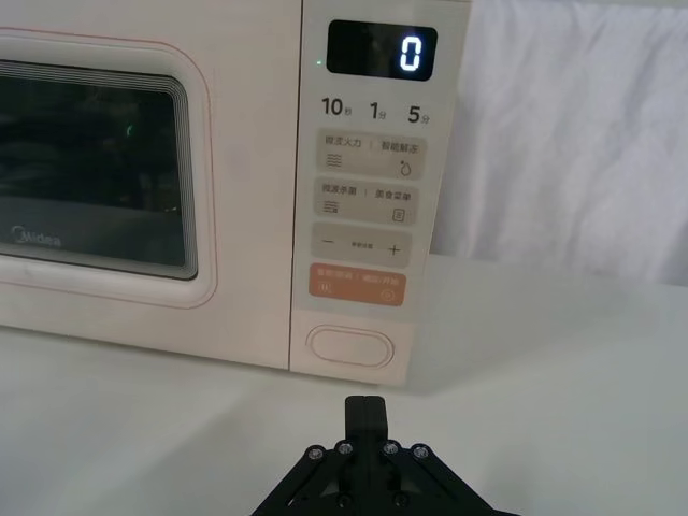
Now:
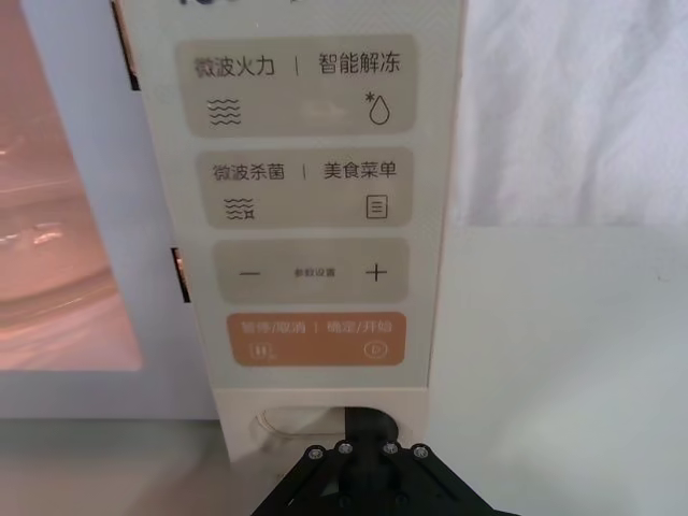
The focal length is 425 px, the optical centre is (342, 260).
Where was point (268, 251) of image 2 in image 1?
[340, 230]
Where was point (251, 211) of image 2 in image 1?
[336, 208]
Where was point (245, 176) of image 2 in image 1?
[337, 191]
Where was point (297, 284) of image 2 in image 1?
[351, 250]
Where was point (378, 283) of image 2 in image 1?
[394, 256]
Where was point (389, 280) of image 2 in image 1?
[400, 255]
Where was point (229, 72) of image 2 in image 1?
[340, 143]
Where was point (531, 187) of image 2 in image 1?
[526, 236]
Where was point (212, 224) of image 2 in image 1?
[315, 212]
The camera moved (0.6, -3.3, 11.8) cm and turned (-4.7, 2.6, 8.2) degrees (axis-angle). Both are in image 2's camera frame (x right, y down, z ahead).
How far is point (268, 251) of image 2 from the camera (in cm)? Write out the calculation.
Match in image 1: (340, 230)
Lens distortion: small
Without the rotation = (340, 230) rotated by (4.7, -2.6, -8.2) degrees = (314, 197)
Shift in y = 197 − 251 = -54 px
Pixels from centre = 197 − 260 = -63 px
Depth = (focal length × move down − pixels from centre × move ahead) ÷ shift = (425 × (-3.3) − (-63) × 11.8) ÷ (-54) = (-1402.5 − (-743.4)) ÷ (-54) = -659.1 ÷ (-54) = 12.2 cm
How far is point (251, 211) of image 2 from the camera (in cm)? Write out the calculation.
Match in image 1: (336, 208)
Lens distortion: small
Without the rotation = (336, 208) rotated by (4.7, -2.6, -8.2) degrees = (307, 175)
Shift in x = 307 − 251 = 56 px
Pixels from centre = 307 − 342 = -35 px
Depth = (focal length × move right − pixels from centre × move ahead) ÷ shift = (425 × 0.6 − (-35) × 11.8) ÷ 56 = (255 − (-413)) ÷ 56 = 668 ÷ 56 = 11.9 cm
